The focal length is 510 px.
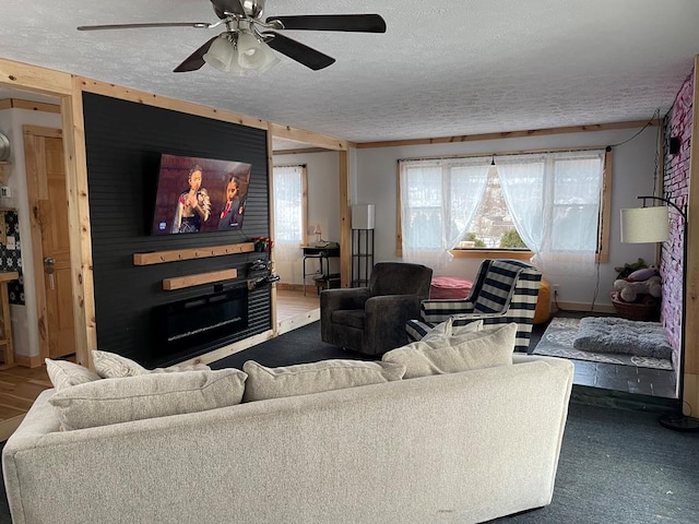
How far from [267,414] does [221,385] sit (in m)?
0.20

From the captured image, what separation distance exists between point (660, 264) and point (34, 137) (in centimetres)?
650

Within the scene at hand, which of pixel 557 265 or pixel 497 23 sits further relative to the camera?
pixel 557 265

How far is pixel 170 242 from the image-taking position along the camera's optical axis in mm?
4281

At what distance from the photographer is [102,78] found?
3.52 metres

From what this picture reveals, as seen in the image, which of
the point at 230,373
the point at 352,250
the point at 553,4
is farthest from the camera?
the point at 352,250

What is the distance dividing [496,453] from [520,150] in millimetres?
5186

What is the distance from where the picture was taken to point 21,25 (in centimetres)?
247

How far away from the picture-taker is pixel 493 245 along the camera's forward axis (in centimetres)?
692

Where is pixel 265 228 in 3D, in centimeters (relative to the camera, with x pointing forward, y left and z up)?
(550, 91, 36)

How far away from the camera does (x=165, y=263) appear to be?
4.24m

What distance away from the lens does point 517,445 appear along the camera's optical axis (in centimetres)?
219

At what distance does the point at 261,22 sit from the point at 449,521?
2180 mm

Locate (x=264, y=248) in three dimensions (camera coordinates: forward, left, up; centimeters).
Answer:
(534, 89, 14)

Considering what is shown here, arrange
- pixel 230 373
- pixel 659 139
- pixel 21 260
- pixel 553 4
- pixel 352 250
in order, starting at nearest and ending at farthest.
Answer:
1. pixel 230 373
2. pixel 553 4
3. pixel 21 260
4. pixel 659 139
5. pixel 352 250

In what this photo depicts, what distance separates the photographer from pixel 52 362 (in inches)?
79.3

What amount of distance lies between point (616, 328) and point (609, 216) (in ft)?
6.22

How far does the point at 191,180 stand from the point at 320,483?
120 inches

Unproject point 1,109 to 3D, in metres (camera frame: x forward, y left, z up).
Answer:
(4.52, 3.11, 1.36)

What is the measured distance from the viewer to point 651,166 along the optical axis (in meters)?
5.93

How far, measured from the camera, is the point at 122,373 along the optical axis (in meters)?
2.01

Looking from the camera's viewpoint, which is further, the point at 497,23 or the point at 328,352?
the point at 328,352

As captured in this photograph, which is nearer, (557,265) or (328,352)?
(328,352)
